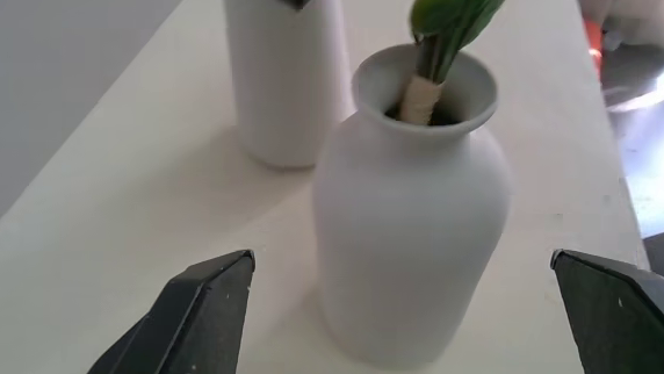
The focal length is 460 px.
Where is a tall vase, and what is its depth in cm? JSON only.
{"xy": [411, 198], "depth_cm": 15.7}
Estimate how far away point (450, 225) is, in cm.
16.8
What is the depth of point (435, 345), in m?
0.228
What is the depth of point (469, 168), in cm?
16.3
